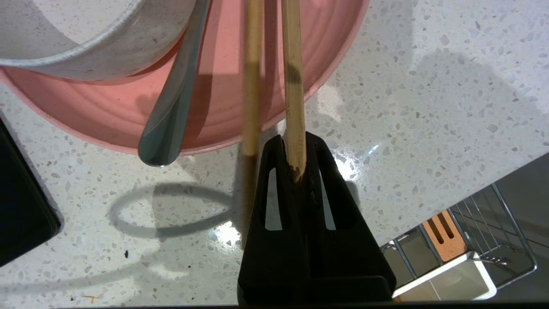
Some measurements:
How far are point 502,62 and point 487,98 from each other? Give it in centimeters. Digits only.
2.2

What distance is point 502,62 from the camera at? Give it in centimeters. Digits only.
15.4

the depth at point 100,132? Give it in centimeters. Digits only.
14.4

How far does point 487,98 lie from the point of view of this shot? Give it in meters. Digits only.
0.155

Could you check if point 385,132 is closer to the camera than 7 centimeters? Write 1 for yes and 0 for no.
0

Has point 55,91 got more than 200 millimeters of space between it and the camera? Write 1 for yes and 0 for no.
0

